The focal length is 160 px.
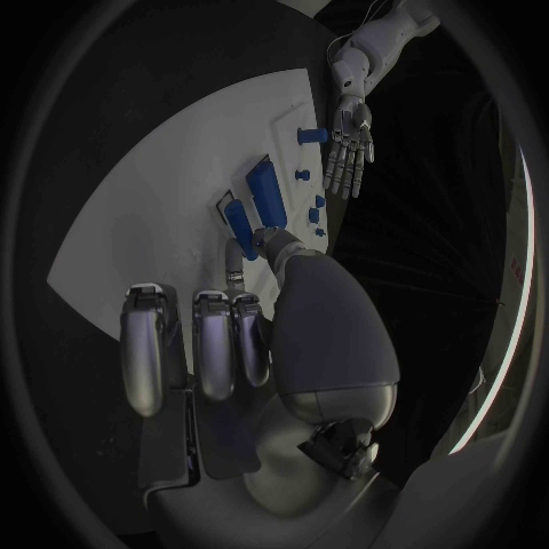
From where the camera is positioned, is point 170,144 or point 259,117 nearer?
point 170,144

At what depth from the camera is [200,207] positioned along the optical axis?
11.4 centimetres

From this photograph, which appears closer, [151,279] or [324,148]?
[151,279]

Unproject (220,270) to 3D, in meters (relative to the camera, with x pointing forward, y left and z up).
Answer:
(0.145, 0.049, 0.003)

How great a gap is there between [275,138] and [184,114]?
110mm

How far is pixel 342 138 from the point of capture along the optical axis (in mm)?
255

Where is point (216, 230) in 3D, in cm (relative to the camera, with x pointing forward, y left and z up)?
(13.2, 4.9, 3.2)

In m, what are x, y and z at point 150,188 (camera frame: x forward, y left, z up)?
(0.078, 0.081, 0.047)

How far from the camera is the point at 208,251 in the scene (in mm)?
130

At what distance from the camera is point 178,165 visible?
0.090 metres

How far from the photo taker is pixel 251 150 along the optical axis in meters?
0.137

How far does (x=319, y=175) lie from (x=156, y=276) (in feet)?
1.038

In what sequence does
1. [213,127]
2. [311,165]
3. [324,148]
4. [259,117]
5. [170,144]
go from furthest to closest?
[324,148], [311,165], [259,117], [213,127], [170,144]

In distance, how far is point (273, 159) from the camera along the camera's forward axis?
0.166 meters

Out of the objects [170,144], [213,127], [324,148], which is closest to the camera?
[170,144]

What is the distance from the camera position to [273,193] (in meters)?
0.136

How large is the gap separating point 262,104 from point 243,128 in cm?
4.2

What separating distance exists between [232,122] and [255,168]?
1.69 inches

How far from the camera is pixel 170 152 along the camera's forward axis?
3.24 inches

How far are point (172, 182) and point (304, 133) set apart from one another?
18.3cm

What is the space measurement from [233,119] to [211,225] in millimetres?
83

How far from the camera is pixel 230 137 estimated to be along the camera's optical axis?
11.6 centimetres

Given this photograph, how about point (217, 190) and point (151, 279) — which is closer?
point (151, 279)
